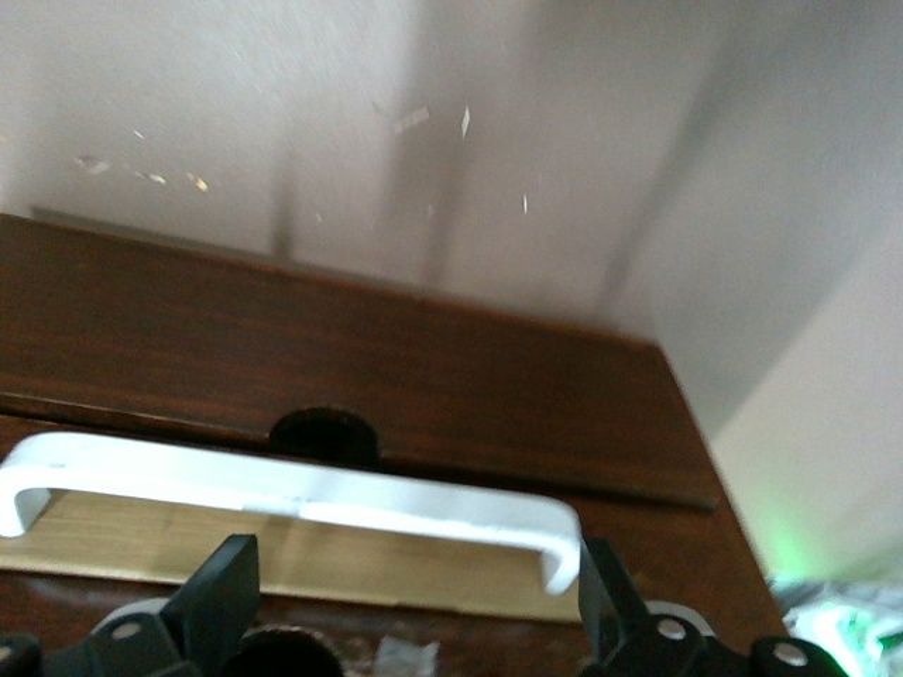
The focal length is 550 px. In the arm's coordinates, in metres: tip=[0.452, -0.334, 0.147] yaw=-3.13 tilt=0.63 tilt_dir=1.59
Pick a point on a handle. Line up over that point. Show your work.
Handle: pixel (304, 492)
Going straight down, the gripper lands at: (431, 268)
Gap right in the picture ≈ -0.030 m
Gap up in the picture ≈ 0.030 m, ignoring height (the point only appears below the landing spot because of the viewpoint)
Picture right, in the arm's axes = (cos(yaw), sin(yaw)) = (cos(-3.13), sin(-3.13)) = (-1.000, -0.012)
Picture up, in the arm's axes = (-sin(yaw), cos(yaw)) = (0.012, -1.000)
Move = gap right × picture right + gap up × picture up = -0.030 × (-1.000, -0.012) + 0.030 × (0.012, -1.000) = (0.030, -0.030) m
Target = tip + move = (0.452, -0.334) + (0.030, -0.030) = (0.482, -0.364) m
Distance to move = √(0.030² + (-0.030)²) = 0.042 m
Lined up before moving (within 0.02 m)? 0.042 ≥ 0.02, so no
